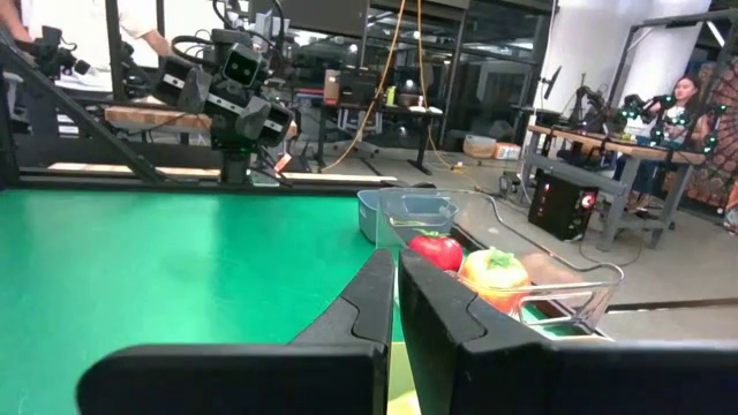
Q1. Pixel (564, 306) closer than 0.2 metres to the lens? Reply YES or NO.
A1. NO

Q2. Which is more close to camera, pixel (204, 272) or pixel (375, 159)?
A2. pixel (204, 272)

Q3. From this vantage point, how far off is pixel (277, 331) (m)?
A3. 0.36 metres

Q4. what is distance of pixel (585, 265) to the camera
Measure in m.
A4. 2.59 metres

